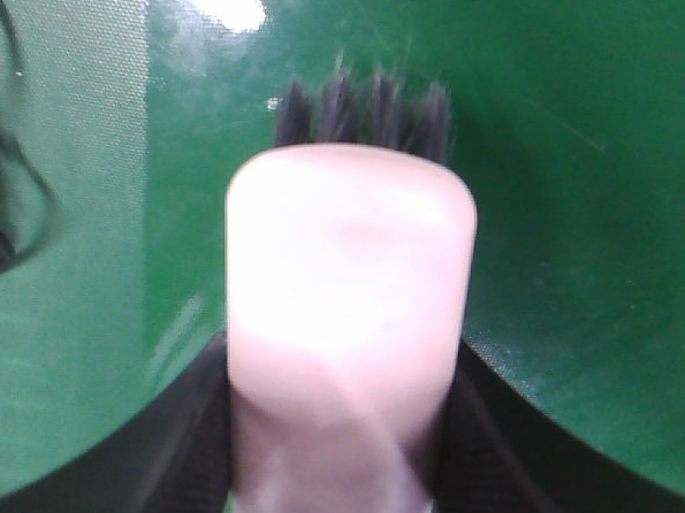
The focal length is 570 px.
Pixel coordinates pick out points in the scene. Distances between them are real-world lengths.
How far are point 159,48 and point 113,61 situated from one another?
1.6 cm

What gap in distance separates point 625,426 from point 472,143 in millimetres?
122

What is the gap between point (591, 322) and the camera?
19.5 centimetres

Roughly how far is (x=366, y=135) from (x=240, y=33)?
0.049m

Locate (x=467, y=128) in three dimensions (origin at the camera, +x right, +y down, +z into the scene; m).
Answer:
(0.037, -0.038, 0.169)

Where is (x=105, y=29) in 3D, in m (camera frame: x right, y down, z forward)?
(-0.070, -0.068, 0.166)

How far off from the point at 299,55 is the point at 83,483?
129mm

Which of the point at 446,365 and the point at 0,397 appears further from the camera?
the point at 0,397

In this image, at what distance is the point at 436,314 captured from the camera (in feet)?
0.333

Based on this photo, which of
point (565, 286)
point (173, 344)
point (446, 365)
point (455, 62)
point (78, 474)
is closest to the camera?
point (78, 474)

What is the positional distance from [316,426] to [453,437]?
25 mm

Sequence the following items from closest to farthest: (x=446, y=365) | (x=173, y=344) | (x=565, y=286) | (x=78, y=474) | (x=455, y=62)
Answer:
(x=78, y=474), (x=446, y=365), (x=455, y=62), (x=565, y=286), (x=173, y=344)

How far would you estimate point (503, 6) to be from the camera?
15.4 centimetres

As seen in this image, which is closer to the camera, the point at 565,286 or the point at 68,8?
the point at 68,8

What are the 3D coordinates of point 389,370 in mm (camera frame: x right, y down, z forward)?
(8, 20, 102)

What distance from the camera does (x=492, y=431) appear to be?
0.088 metres

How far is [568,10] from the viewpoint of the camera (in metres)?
0.156

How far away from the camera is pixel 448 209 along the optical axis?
97 mm

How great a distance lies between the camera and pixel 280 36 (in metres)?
0.162

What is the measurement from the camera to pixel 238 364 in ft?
0.350

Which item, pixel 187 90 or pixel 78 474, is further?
pixel 187 90

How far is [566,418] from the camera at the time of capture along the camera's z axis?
0.213m
